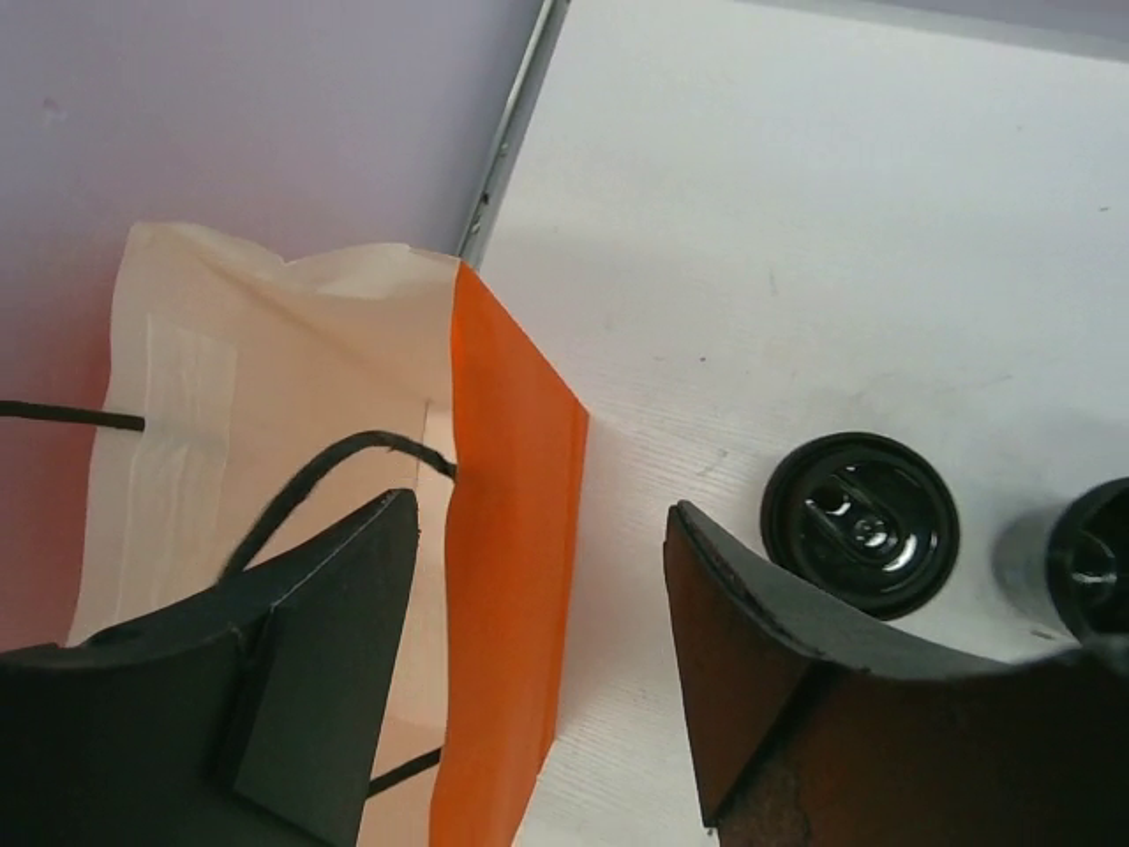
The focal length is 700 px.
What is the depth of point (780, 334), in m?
0.44
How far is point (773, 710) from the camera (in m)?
0.07
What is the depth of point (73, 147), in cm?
23.1
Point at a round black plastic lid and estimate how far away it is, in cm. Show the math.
Location: (859, 521)
Edges: (776, 469), (952, 566)
Apparent size = sqrt((952 - 776)^2 + (566 - 469)^2) = 201 px
Real size ≈ 8.9 cm
Distance = focal length * real size / apparent size = 700 * 8.9 / 201 = 31.0 cm
